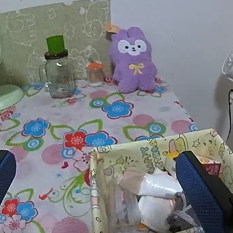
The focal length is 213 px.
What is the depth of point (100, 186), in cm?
25.1
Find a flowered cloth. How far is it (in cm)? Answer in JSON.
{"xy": [62, 134], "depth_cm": 49.0}
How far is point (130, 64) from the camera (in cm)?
63.3
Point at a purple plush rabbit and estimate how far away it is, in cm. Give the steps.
Pixel: (133, 61)
Endpoints: (113, 64), (151, 57)
Size in the image = sqrt((151 - 113)**2 + (64 - 57)**2) = 39 px
Real size ~ 12.5 cm
Depth = focal length * real size / size in the image = 213 * 12.5 / 39 = 68.3 cm
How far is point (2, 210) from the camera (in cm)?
30.3
